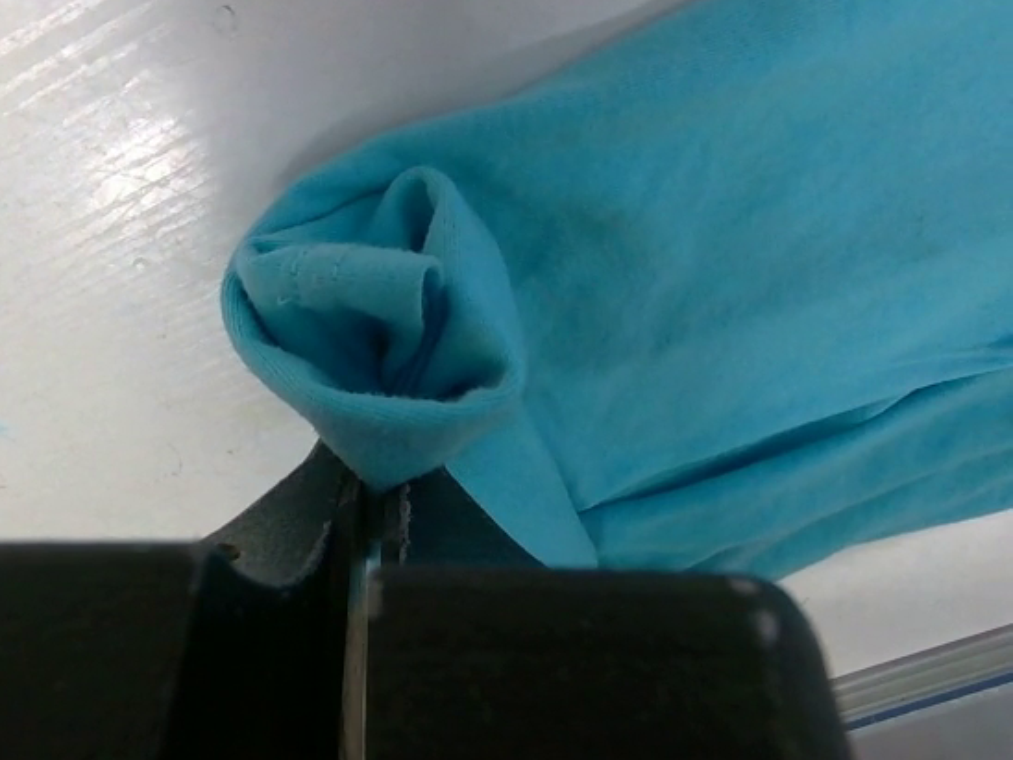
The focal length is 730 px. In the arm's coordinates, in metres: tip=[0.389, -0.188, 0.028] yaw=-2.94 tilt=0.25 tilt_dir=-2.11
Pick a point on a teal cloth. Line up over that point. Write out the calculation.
Teal cloth: pixel (683, 294)
Going straight down, the gripper lands at: (380, 368)
Error right in the picture ≈ 0.067 m
Error up in the picture ≈ 0.014 m
Picture right, in the arm's axes = (cos(yaw), sin(yaw)) = (cos(-2.94), sin(-2.94)) = (-0.980, -0.200)
Picture up, in the arm's axes = (-sin(yaw), cos(yaw)) = (0.200, -0.980)
Move = error right * picture right + error up * picture up = 0.067 * (-0.980, -0.200) + 0.014 * (0.200, -0.980) = (-0.063, -0.027) m
New position = tip + move = (0.389, -0.188) + (-0.063, -0.027) = (0.326, -0.215) m
Distance to move = sqrt((-0.063)^2 + (-0.027)^2) = 0.069 m
Lined up before the move (within 0.02 m)? 0.069 >= 0.02, so no
